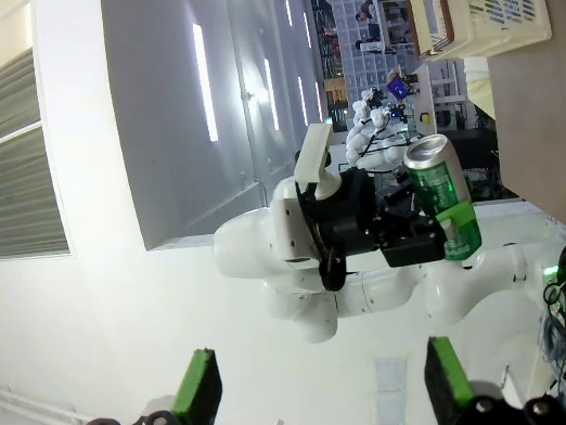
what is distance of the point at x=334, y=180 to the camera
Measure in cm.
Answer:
41 centimetres
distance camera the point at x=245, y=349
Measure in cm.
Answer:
219 centimetres
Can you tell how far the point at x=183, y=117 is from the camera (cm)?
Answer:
284 centimetres
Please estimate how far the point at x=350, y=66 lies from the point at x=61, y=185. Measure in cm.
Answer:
499 centimetres
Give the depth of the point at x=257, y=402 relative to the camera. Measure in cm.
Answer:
226 centimetres
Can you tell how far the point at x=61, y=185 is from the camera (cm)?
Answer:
228 centimetres
